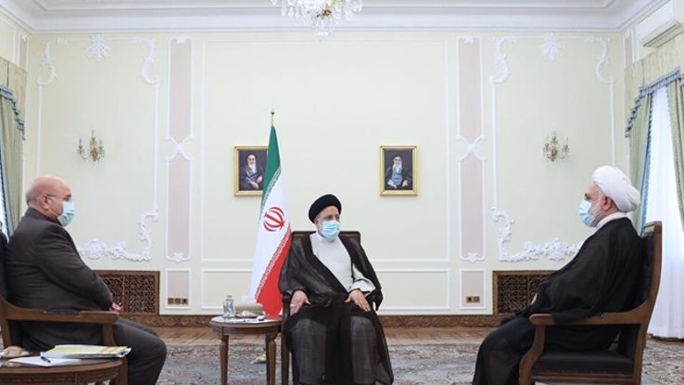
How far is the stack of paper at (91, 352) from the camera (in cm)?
293.4
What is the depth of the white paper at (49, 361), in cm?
276.4
